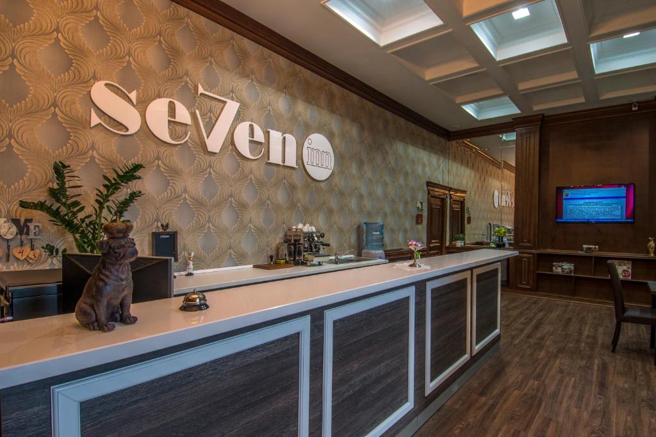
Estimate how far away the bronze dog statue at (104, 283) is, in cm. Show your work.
Opposite edges: (107, 223), (106, 331)
Physical size ≈ 30.5 cm
Size in the image = √((107 − 106)² + (331 − 223)²) = 108 px
Focal length ≈ 340 px
Depth = focal length × physical size / size in the image = 340 × 30.5 / 108 = 96.0 cm
